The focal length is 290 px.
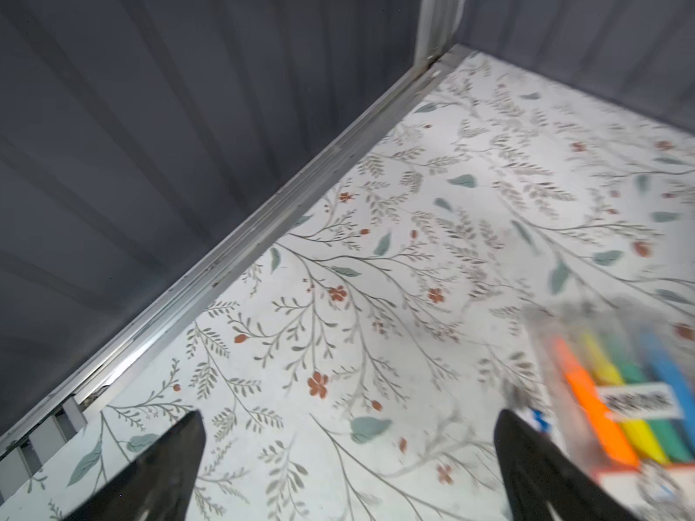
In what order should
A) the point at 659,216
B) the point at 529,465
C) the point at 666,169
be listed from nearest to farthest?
the point at 529,465 → the point at 659,216 → the point at 666,169

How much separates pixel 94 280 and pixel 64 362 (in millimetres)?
84

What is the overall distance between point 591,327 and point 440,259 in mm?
129

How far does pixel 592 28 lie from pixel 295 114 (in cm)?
38.4

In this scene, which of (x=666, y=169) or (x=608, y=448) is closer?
(x=608, y=448)

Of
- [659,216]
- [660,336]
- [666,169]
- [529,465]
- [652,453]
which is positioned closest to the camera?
[529,465]

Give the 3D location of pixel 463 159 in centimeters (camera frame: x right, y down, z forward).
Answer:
(13.5, -11.0, 33.9)

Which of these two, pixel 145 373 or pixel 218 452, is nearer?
pixel 218 452

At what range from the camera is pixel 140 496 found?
0.218ft

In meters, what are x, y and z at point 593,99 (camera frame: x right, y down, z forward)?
(0.312, -0.191, 0.368)

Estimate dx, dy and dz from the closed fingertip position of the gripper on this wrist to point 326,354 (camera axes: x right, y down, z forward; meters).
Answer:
(-0.017, 0.024, 0.158)

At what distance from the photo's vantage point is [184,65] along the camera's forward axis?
0.767ft

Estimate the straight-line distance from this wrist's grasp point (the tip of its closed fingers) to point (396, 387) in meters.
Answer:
0.155

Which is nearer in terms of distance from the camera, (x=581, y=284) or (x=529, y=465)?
(x=529, y=465)

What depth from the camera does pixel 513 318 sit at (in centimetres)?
25.6

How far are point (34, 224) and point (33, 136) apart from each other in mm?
61

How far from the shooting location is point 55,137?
0.649 ft

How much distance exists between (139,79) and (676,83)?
0.563 metres

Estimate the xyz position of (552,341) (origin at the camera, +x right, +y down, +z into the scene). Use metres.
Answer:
(0.162, 0.060, 0.230)

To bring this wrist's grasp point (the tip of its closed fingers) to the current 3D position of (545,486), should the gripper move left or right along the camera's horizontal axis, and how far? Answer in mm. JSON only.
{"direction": "right", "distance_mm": 49}

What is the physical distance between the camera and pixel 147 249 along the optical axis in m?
0.288

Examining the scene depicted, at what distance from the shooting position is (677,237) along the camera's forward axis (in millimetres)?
280

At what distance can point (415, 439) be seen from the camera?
0.724 feet

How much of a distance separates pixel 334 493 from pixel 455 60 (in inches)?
20.89

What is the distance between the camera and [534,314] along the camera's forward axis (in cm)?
25.6

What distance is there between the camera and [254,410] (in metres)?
0.236

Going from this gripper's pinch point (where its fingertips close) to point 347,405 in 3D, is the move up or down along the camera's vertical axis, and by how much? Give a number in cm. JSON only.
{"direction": "down", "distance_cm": 5.7}
